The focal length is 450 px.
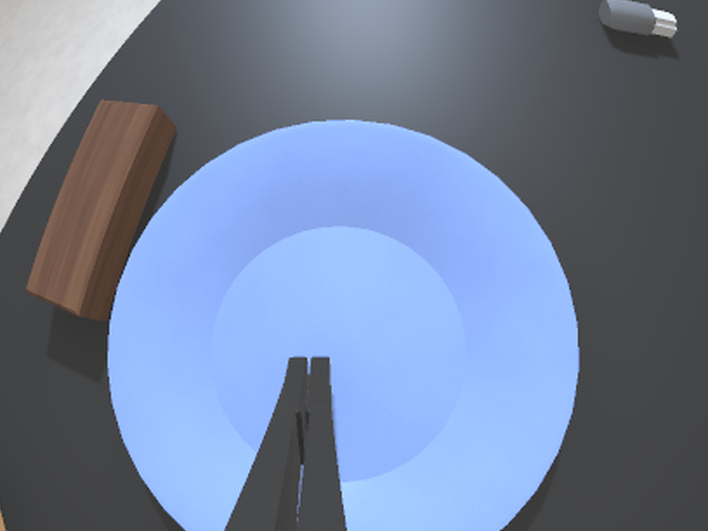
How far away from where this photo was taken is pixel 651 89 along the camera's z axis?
0.529 feet

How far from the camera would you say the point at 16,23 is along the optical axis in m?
1.235

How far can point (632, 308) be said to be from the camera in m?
0.142

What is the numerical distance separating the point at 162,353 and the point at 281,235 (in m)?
0.058

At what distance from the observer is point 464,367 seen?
0.139 meters

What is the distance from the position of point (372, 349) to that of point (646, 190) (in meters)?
0.127

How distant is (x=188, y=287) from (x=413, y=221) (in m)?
0.080

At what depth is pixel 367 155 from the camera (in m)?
0.146

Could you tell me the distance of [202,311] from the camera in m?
0.147

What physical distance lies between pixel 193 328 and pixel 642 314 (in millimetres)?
163

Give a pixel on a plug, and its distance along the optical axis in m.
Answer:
[635, 18], 0.157 m

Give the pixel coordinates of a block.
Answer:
(99, 207)

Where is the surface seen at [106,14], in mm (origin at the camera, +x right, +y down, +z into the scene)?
(-821, -844, 1167)

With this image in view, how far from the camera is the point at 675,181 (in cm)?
15.1

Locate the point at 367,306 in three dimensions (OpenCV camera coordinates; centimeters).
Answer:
(0.4, 1.3, 14.6)

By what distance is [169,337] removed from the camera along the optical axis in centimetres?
14.2

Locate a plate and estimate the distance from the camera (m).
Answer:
(391, 314), 0.145 m
